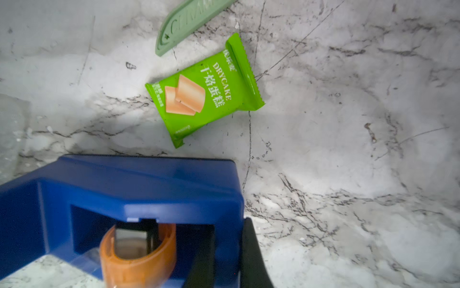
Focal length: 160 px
Depth of the green packet at (213, 89) from the viewer (cm)? Answer: 11.6
What planar nudge makes the fingers point straight at the green packet at (213, 89) (cm)? Positive means right and down. Answer: -0.9, -6.6
